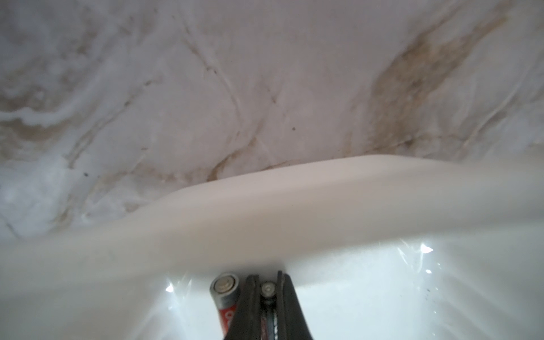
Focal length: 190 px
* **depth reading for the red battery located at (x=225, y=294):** 3.3 in
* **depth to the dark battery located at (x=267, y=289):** 3.4 in
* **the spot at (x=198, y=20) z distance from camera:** 2.8 in
